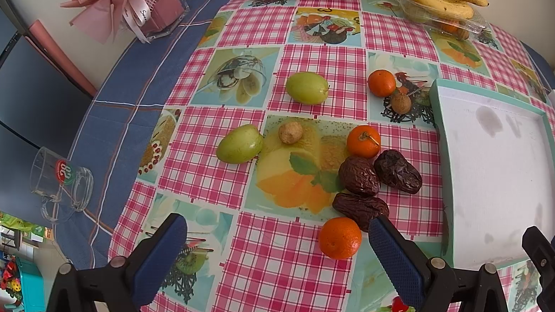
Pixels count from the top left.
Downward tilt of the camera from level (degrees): 66 deg
